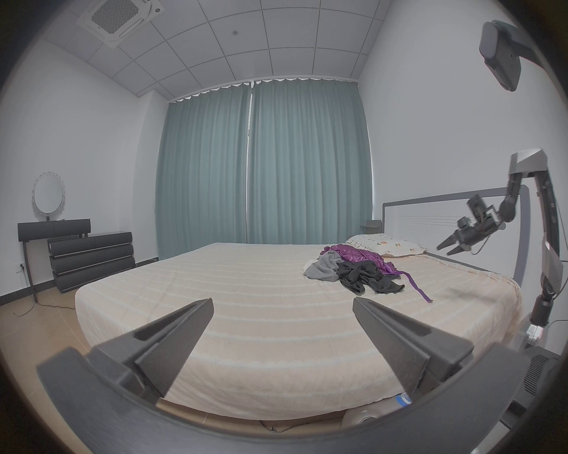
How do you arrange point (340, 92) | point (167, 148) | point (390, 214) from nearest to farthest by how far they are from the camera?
point (390, 214), point (340, 92), point (167, 148)

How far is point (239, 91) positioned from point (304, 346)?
9.815ft

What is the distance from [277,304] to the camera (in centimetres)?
48.8

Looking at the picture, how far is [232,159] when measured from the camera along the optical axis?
195.7 cm

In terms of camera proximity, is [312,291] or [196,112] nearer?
[312,291]

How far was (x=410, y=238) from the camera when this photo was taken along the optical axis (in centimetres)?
110.0

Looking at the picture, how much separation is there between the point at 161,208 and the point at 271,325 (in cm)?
262.5

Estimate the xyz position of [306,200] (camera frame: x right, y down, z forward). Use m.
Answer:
(0.293, -0.347, 1.940)

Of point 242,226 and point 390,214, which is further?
point 242,226

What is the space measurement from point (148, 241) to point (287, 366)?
2.765 metres

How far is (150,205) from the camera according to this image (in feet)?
6.516

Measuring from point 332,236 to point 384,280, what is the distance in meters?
1.397

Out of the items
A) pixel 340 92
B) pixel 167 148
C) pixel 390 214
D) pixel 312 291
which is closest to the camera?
pixel 312 291

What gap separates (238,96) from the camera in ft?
6.199

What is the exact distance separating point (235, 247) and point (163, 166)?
199.2 centimetres

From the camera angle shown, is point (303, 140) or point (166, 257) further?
point (166, 257)

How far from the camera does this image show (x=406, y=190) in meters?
1.189

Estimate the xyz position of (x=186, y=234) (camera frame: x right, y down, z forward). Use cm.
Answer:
(-145.2, 11.3, 206.0)

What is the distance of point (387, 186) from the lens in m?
1.500

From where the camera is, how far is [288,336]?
0.338 m

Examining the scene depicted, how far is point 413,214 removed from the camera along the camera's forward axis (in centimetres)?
108.6

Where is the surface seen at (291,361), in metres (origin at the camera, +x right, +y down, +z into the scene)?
(0.016, 0.282, 0.257)

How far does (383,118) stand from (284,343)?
7.337 feet
